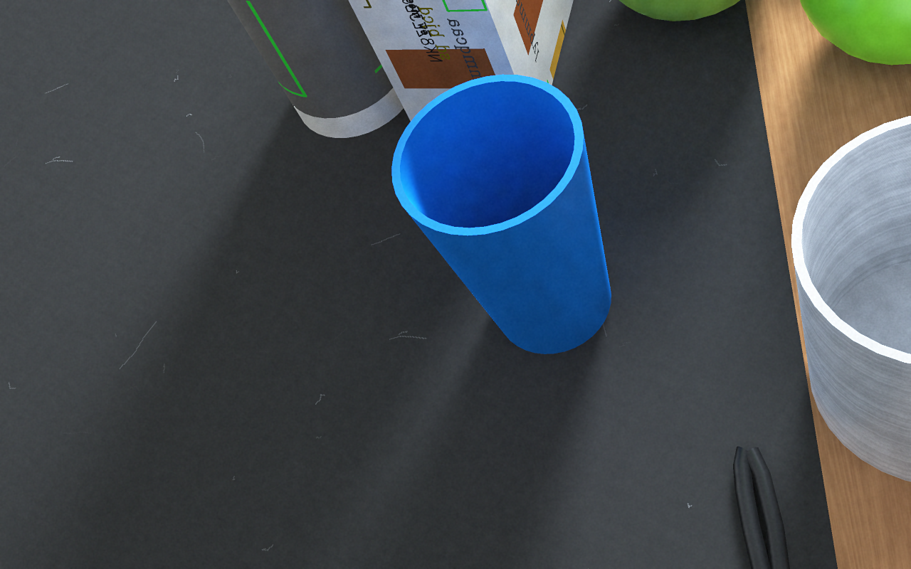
what is distance between pixel (438, 267) and the cup at pixel (496, 178)
Reply in plain English.
The straight-line distance between pixel (438, 267) and the cup at pixel (496, 178) is 6.8 cm.
pixel (457, 11) further than 70 cm from cam
Yes or no?
no
What's the 3D distance pixel (596, 303) to pixel (671, 405)? Reply in plain English.
The real-world distance between pixel (596, 303) and pixel (671, 405) is approximately 4.8 cm.
